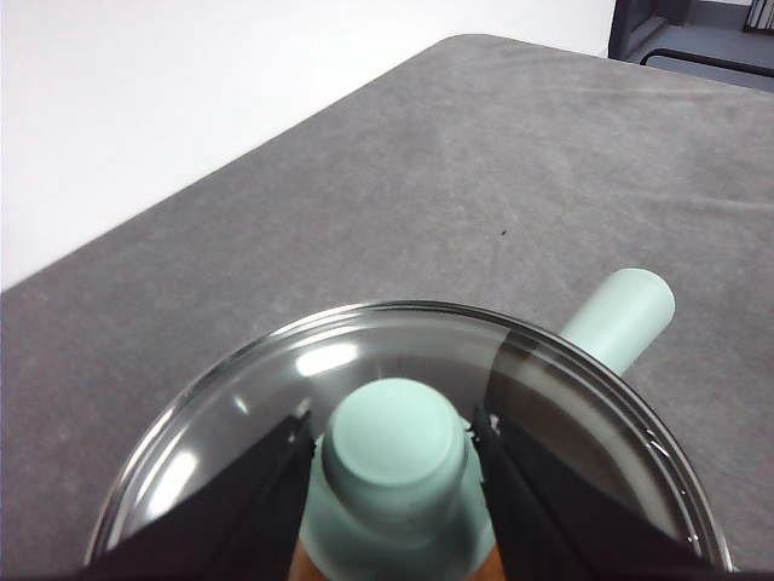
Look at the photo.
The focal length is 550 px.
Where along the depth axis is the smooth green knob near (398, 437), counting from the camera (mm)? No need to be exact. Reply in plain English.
Close to 115 mm.

